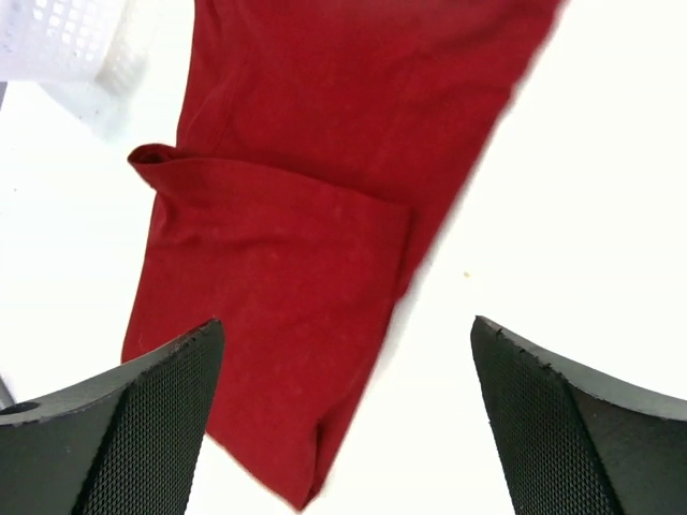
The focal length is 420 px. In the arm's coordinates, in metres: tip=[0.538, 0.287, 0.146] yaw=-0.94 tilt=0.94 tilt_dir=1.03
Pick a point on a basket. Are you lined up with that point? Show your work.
Basket: at (54, 32)
Spot straight below the gripper: (444, 287)
Gap right in the picture ≈ -0.328 m
Gap up in the picture ≈ 0.210 m
Picture right, in the arm's axes = (cos(yaw), sin(yaw)) = (cos(-0.94), sin(-0.94)) = (0.590, -0.808)
Picture up, in the arm's axes = (-sin(yaw), cos(yaw)) = (0.808, 0.590)
Move = gap right * picture right + gap up * picture up = -0.328 * (0.590, -0.808) + 0.210 * (0.808, 0.590) = (-0.024, 0.389) m
Goal = tip + move = (0.538, 0.287) + (-0.024, 0.389) = (0.514, 0.676) m
Distance to move = sqrt((-0.024)^2 + 0.389^2) = 0.390 m
Lined up (within 0.02 m)? 0.390 >= 0.02, so no
